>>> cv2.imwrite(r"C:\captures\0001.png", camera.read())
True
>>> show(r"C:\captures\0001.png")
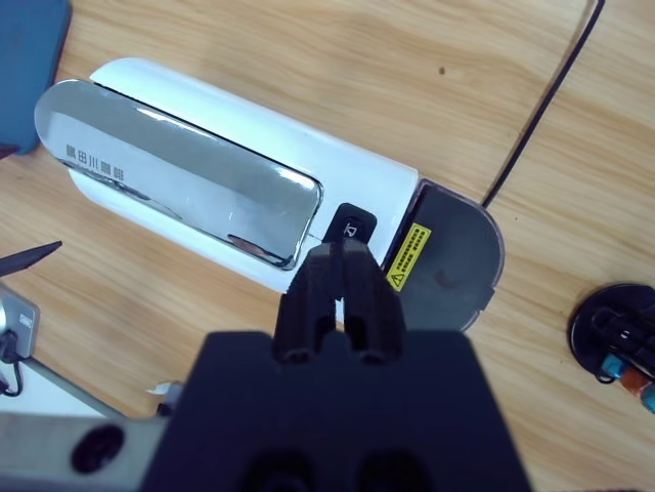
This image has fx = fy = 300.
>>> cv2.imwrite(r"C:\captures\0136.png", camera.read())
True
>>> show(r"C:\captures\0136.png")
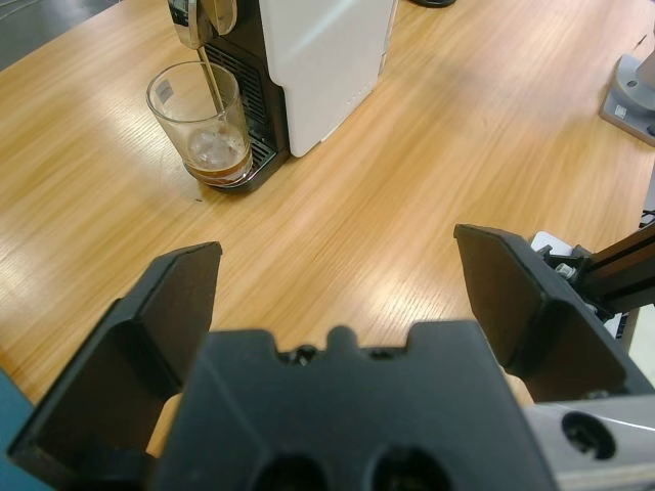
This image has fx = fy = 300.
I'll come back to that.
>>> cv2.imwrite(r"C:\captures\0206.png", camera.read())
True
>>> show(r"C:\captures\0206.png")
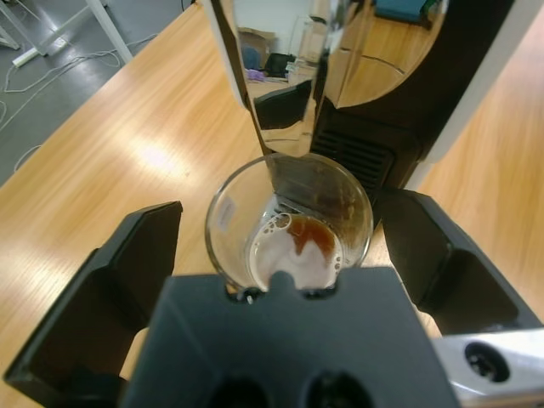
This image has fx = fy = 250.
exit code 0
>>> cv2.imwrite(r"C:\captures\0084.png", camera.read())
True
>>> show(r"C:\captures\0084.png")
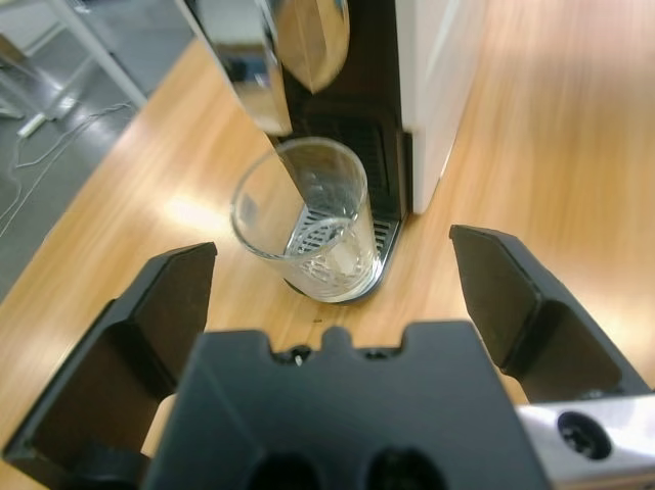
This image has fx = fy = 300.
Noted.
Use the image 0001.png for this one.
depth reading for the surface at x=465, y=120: 12.9 in
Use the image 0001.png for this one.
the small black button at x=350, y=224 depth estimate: 5.7 in
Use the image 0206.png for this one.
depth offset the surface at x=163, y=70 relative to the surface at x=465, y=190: 5.2 in
